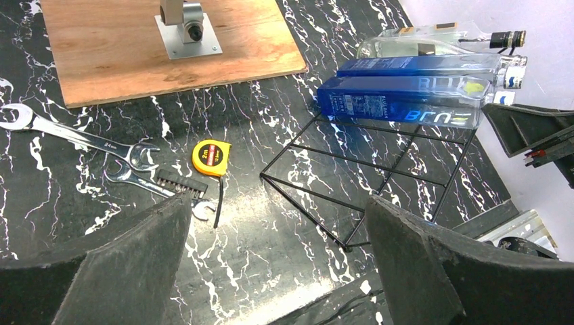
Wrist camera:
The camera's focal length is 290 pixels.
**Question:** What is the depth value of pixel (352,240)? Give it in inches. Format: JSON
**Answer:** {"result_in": 20.8}

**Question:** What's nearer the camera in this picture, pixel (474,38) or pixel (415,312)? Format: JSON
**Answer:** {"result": "pixel (415,312)"}

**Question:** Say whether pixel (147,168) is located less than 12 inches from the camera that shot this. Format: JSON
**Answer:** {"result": false}

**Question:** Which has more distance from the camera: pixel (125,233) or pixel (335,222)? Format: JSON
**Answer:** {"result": "pixel (335,222)"}

